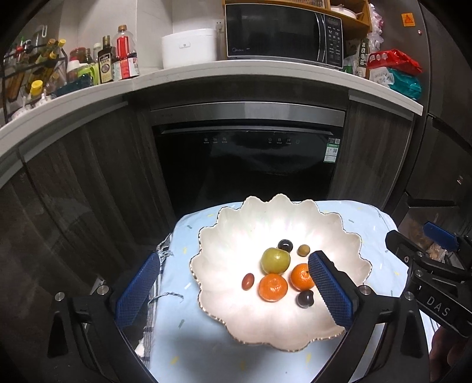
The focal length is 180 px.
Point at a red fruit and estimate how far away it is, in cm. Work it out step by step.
Pixel: (248, 280)
Edge pixels: (243, 290), (252, 273)
Apparent span = √((252 − 243)² + (290 − 273)²) = 19 px
Real span ≈ 3.0 cm
Distance = focal length × real span / apparent span = 180 × 3.0 / 19 = 28.4 cm
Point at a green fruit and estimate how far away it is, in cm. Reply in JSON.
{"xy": [275, 260], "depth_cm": 26.3}
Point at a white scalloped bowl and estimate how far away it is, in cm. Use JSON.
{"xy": [295, 218], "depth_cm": 34.8}
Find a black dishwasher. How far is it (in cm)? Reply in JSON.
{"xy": [248, 159], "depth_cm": 54.3}
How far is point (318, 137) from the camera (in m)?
0.469
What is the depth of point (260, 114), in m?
0.448
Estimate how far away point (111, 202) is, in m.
0.387
